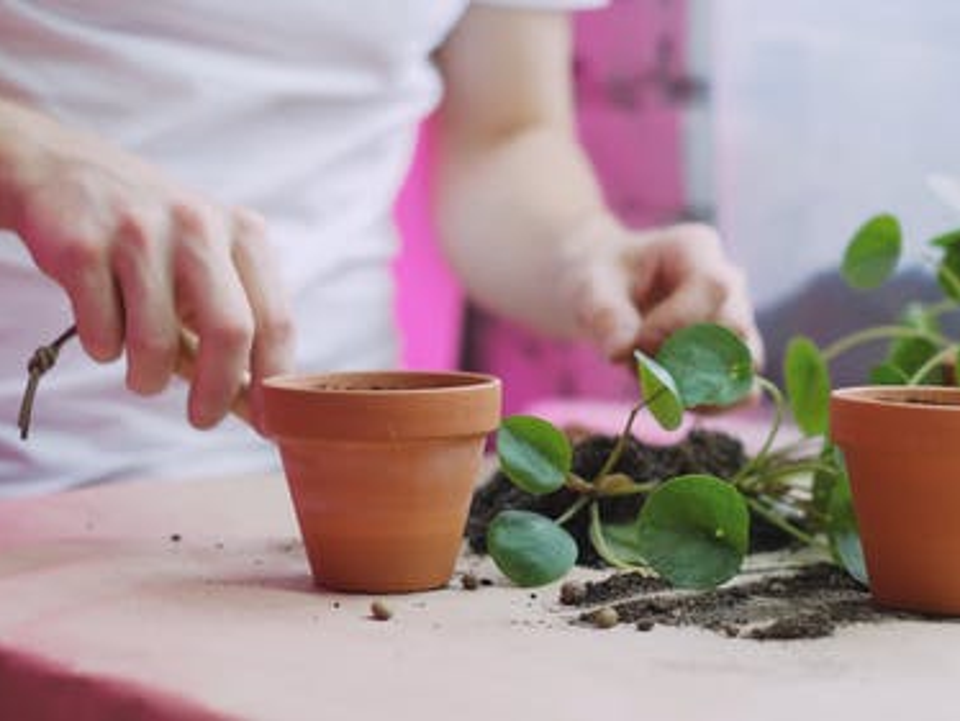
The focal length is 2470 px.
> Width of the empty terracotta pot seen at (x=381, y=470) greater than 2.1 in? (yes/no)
yes
